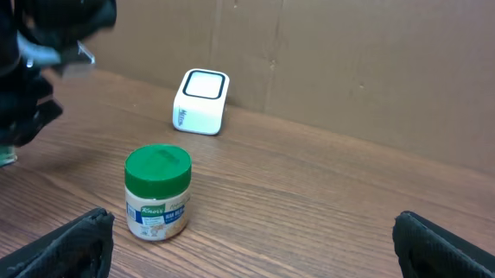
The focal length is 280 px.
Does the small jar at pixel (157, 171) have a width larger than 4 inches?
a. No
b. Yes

a. No

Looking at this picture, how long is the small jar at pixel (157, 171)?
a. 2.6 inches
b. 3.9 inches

b. 3.9 inches

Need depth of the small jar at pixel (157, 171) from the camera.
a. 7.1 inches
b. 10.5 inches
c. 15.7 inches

b. 10.5 inches

